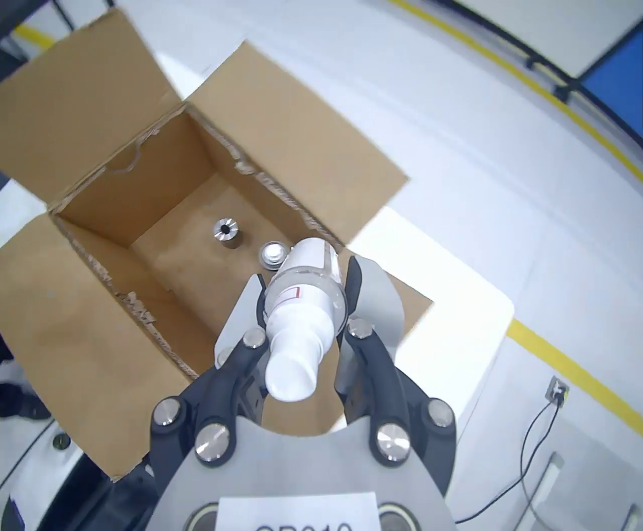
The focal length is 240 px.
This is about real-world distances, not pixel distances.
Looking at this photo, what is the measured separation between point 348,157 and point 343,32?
1773 mm

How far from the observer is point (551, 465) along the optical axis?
0.95m

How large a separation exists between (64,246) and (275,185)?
258 mm

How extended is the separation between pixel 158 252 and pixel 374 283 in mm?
449

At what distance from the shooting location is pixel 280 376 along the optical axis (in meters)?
0.07

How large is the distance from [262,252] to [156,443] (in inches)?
11.66

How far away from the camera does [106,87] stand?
269 millimetres

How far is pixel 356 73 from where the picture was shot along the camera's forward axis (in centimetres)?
138.9

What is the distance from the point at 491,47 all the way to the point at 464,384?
7.513ft

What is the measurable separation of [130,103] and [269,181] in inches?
7.89

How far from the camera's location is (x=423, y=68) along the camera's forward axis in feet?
4.75

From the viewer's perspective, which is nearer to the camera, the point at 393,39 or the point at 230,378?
the point at 230,378

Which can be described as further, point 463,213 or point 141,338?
point 463,213

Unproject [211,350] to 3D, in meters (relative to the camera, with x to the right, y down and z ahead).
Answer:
(-0.151, 0.127, 0.354)

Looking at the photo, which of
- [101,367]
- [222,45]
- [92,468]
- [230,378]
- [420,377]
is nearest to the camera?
[230,378]

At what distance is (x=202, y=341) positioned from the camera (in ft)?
1.17

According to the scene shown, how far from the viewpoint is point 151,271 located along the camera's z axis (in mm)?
423

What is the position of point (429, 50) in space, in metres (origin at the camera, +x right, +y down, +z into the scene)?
(0.750, -1.396, 1.496)

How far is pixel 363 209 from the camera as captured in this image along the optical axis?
30.5cm

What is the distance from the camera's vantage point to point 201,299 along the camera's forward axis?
0.42m

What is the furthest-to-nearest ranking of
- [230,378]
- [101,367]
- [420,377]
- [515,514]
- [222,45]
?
[222,45] → [515,514] → [420,377] → [101,367] → [230,378]

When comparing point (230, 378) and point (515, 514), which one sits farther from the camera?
point (515, 514)

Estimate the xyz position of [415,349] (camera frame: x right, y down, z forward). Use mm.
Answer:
(178, 155, 437)
